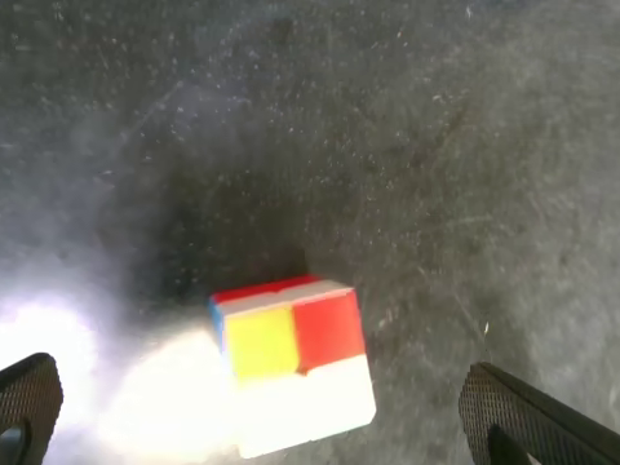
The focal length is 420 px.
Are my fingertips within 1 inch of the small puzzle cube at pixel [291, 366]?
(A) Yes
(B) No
(B)
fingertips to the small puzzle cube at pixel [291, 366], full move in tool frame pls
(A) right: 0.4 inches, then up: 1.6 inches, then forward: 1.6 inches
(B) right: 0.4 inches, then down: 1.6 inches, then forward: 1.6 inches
(B)
